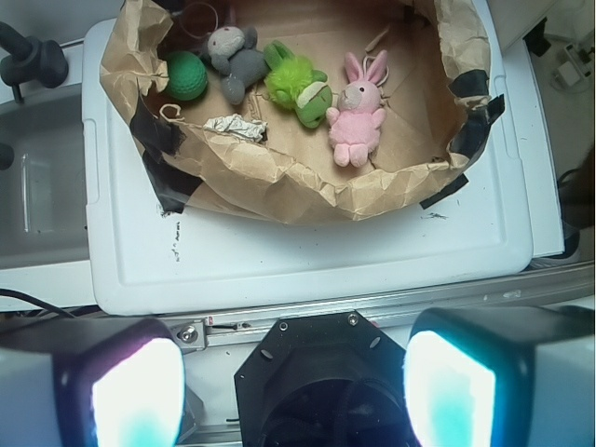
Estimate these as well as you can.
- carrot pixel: No carrot in this image.
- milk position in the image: Milk not found.
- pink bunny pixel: (354, 117)
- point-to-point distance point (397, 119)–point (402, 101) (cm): 1.8
